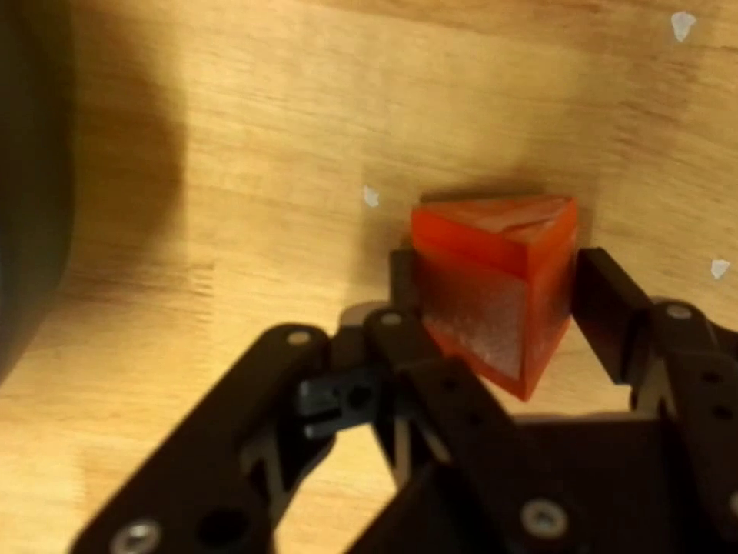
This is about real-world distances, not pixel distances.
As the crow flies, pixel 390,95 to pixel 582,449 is 11.4 centimetres.
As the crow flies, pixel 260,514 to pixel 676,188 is 14.5 centimetres.
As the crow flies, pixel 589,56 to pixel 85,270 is 17.4 centimetres.
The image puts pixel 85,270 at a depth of 20.1 centimetres.
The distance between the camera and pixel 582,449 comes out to 8.7 centimetres.
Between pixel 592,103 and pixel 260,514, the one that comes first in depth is pixel 260,514.
